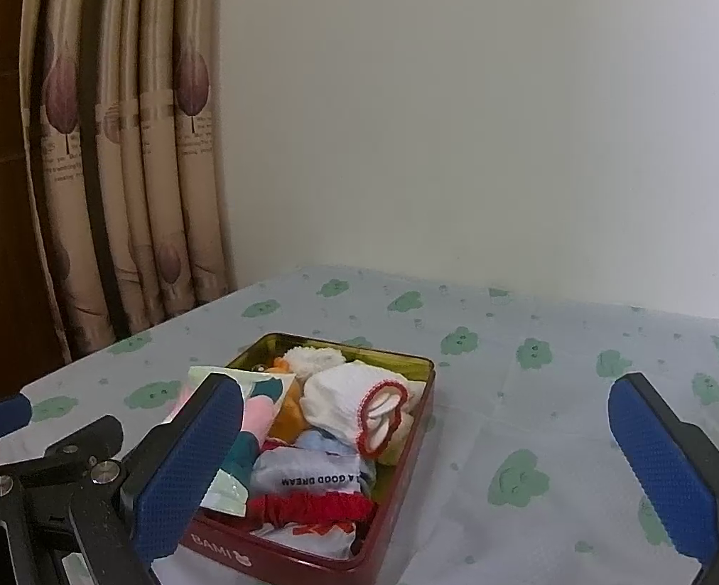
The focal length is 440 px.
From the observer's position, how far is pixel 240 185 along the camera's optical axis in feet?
2.916

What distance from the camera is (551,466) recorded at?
1.032 feet

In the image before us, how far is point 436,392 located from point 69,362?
724 mm

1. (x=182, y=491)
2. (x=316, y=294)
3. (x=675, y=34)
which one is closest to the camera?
(x=182, y=491)

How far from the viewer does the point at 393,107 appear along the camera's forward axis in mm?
645

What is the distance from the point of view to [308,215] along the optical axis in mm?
813

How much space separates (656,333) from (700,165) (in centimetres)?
23.8

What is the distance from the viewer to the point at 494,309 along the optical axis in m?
0.597

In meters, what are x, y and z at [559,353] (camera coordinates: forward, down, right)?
(0.478, 0.077, 0.234)

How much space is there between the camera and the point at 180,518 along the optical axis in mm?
77

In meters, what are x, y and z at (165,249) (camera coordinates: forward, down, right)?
(0.853, -0.081, -0.409)

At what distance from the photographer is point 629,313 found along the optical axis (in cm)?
53.9

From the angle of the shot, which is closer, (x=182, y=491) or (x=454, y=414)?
(x=182, y=491)

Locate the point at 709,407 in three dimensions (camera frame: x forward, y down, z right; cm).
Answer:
(33.2, 13.1, 34.9)

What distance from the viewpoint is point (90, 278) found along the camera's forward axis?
719 mm

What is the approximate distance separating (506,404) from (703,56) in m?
0.507

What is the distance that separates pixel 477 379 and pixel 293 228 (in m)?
0.521

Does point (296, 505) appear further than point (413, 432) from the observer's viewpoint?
No

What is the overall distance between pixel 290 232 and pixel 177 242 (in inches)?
9.87

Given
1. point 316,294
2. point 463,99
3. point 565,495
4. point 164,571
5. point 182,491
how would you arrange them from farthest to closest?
point 316,294 → point 463,99 → point 565,495 → point 164,571 → point 182,491

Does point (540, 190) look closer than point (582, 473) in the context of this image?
No

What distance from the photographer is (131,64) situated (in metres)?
0.685

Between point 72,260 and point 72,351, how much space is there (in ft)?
0.627
